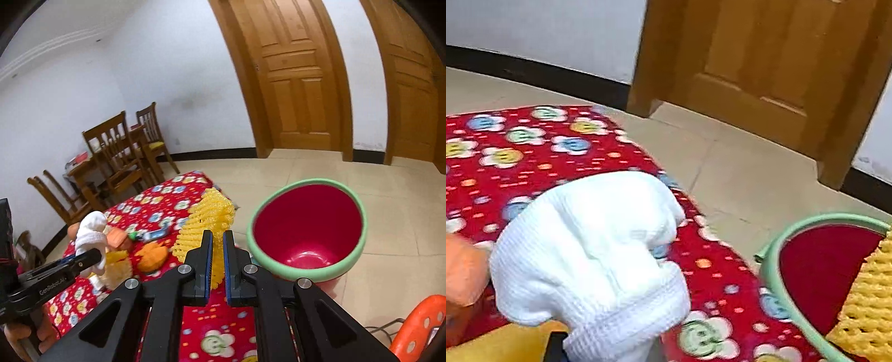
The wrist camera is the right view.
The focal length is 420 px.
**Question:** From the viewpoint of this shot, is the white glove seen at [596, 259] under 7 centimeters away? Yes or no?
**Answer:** no

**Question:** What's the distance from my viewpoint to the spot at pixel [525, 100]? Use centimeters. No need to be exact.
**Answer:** Around 174 centimeters.

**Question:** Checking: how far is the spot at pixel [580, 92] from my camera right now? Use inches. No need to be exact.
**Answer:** Maybe 72 inches.

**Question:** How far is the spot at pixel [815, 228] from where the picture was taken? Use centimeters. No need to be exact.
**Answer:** 46 centimeters from the camera.

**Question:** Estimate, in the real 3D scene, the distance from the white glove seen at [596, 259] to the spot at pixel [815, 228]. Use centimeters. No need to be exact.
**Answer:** That's roughly 41 centimeters.

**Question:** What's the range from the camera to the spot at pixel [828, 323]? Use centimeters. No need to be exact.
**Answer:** About 54 centimeters.

